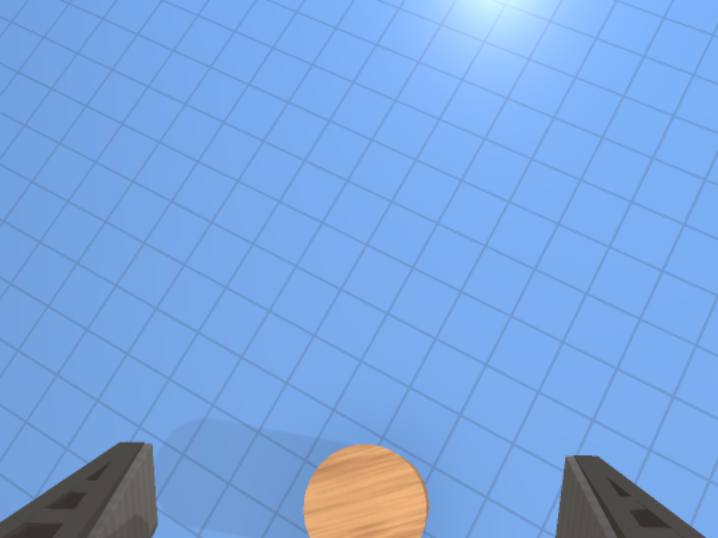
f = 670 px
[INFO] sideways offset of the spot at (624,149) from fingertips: 11.5 cm right
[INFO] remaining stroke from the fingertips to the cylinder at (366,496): 8.8 cm
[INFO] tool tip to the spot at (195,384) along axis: 15.7 cm
